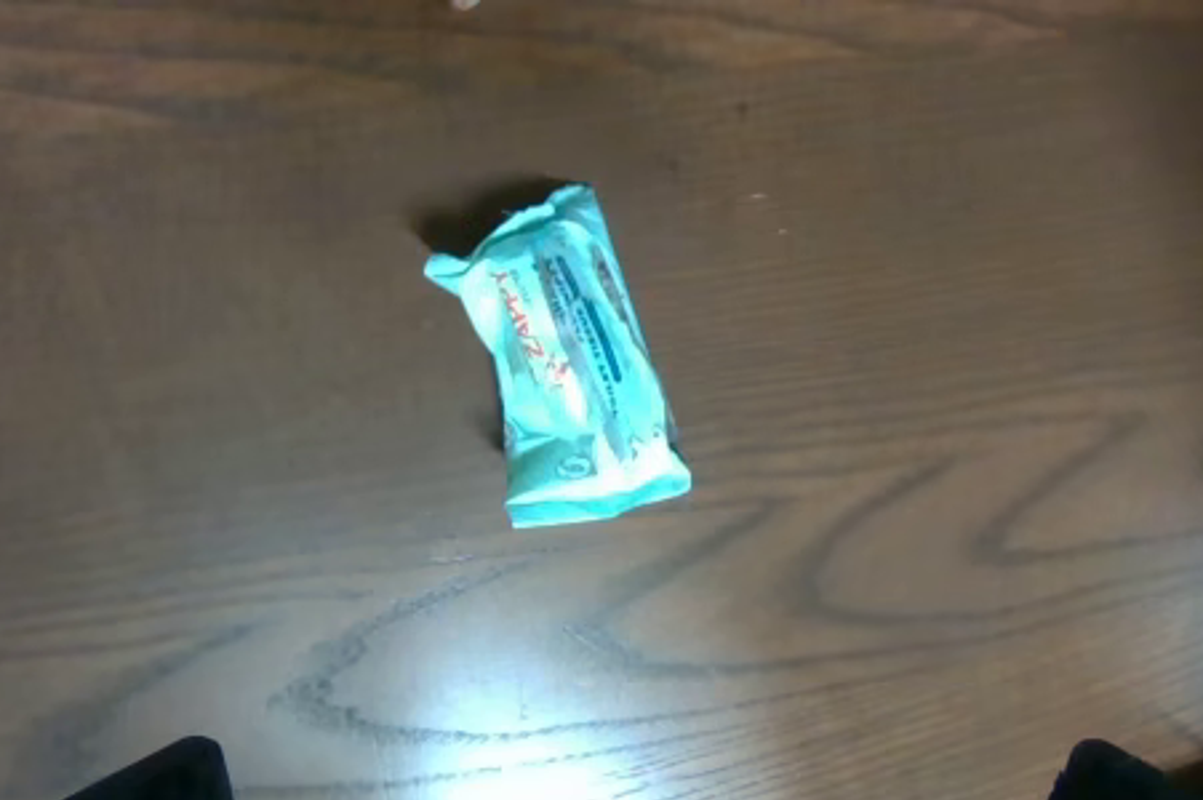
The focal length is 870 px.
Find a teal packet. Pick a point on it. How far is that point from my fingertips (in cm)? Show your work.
Where the fingertips would meet: at (628, 789), depth ≈ 9.5 cm
Teal packet: at (537, 284), depth ≈ 30.0 cm
Ahead = object depth - fingertip depth = 30.0 - 9.5 = 20.5 cm
Right of the fingertips ≈ -3.4 cm
Down from the fingertips ≈ -10.2 cm
Total distance = √(ahead² + right² + down²) = √(20.5² + (-3.4)² + (-10.2)²) = 23.1 cm
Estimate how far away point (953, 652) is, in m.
0.411
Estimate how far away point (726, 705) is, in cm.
38.3
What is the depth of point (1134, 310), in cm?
41.7
